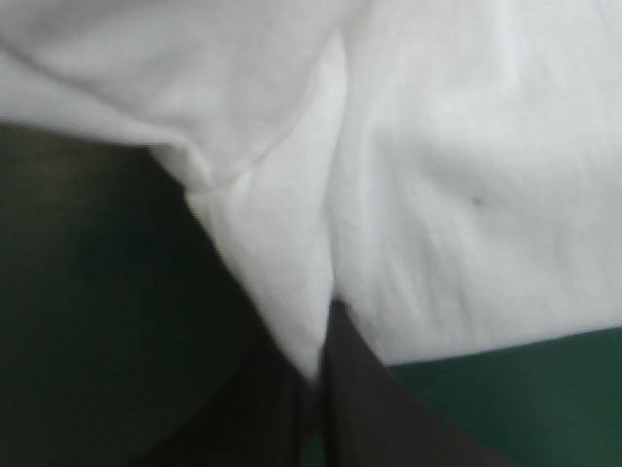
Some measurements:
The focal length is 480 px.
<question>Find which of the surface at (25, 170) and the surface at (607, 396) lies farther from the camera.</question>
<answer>The surface at (607, 396).</answer>
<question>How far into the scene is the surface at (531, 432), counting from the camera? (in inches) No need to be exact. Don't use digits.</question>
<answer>Five inches.</answer>
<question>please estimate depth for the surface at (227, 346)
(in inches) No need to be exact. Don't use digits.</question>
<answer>Four inches.</answer>
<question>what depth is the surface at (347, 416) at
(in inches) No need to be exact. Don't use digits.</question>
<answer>Three inches.</answer>
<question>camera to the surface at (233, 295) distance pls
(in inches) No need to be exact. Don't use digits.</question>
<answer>Four inches.</answer>
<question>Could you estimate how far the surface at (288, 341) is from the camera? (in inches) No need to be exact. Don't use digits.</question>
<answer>Four inches.</answer>
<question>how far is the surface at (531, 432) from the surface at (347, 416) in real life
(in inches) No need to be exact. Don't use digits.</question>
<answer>Three inches.</answer>
